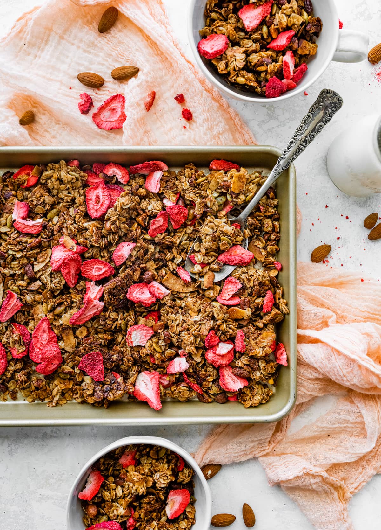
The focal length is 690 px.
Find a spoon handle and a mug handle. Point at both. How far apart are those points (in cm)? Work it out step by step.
Spoon handle: pixel (299, 141), depth ≈ 59.1 cm
Mug handle: pixel (351, 46), depth ≈ 60.2 cm
Gap in the image plane ≈ 9.7 cm
Depth gap = 60.2 − 59.1 = 1.1 cm
Straight-line distance = √(gap in the image plane² + depth gap²) = √(9.7² + 1.1²) = 9.8 cm
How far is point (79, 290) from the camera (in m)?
0.63
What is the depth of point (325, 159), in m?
0.68
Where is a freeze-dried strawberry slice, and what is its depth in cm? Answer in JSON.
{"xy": [148, 389], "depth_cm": 61.6}
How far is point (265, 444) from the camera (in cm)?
66.6
